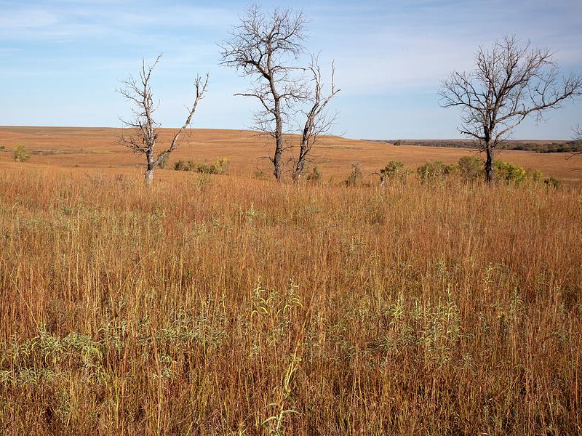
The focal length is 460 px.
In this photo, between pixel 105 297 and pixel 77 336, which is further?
pixel 105 297

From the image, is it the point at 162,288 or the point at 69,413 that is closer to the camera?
the point at 69,413

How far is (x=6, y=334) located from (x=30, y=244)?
2.86 m

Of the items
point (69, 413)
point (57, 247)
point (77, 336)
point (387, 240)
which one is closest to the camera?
point (69, 413)

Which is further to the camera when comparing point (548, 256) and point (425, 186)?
point (425, 186)

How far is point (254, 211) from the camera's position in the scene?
30.0 feet

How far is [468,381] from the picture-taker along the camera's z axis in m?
3.28

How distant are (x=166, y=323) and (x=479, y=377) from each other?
8.11 ft

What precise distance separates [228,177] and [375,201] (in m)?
4.72

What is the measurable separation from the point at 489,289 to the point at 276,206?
6.26m

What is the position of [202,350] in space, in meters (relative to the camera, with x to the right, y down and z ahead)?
(-0.71, 1.07, 3.67)

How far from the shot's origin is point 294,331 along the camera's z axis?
13.3ft

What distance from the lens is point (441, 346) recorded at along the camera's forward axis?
3600 millimetres

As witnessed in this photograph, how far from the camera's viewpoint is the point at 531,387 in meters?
3.30

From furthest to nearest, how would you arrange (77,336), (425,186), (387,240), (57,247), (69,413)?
1. (425,186)
2. (387,240)
3. (57,247)
4. (77,336)
5. (69,413)

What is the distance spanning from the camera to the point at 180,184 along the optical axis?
43.8 feet

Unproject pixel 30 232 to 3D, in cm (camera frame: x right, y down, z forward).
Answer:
(-398, 23, 684)

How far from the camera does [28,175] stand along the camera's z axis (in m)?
14.5

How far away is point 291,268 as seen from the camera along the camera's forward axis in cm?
561

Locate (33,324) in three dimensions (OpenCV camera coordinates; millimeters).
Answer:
(-2271, 939, 3953)

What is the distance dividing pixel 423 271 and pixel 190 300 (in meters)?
3.19

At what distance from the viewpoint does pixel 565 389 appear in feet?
10.9

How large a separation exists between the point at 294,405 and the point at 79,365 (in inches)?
65.9
